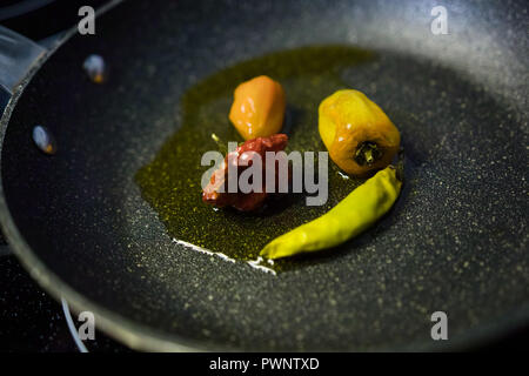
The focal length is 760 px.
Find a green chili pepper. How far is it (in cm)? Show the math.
Pixel: (341, 217)
Endpoints: (270, 259), (401, 182)
Size in the image = sqrt((401 - 270)^2 + (259 - 182)^2) = 152 px
Actual size ≈ 6.7 cm
Distance = focal length * actual size / size in the image = 760 * 6.7 / 152 = 33.5 cm
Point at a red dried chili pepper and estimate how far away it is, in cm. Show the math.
Pixel: (235, 159)
Endpoints: (215, 206), (279, 134)
Size in the image = sqrt((279 - 215)^2 + (206 - 134)^2) = 96 px
Actual size ≈ 4.4 cm
Distance = focal length * actual size / size in the image = 760 * 4.4 / 96 = 34.8 cm
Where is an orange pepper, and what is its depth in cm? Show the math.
Pixel: (258, 108)
Endpoints: (248, 139), (267, 76)
Size in the image = sqrt((267 - 248)^2 + (139 - 76)^2) = 66 px
Actual size ≈ 3.3 cm
Distance = focal length * actual size / size in the image = 760 * 3.3 / 66 = 38.0 cm
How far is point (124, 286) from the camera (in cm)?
33.0
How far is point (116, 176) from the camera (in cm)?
37.8
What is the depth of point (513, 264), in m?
0.318
